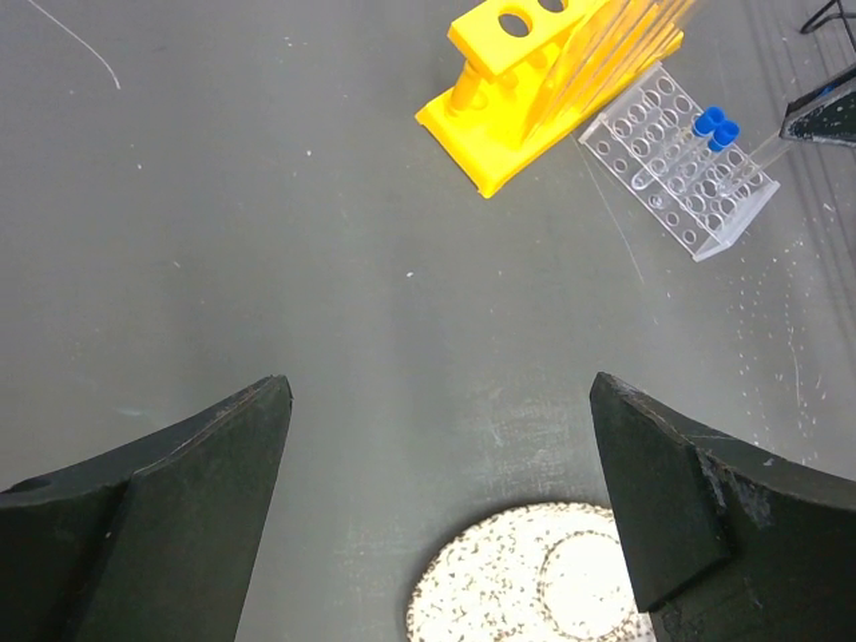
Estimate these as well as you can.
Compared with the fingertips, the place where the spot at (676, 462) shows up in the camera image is lower.
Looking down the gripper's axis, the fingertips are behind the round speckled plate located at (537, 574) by 0.7 cm.
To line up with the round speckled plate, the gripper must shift right.
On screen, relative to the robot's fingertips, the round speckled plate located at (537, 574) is lower.
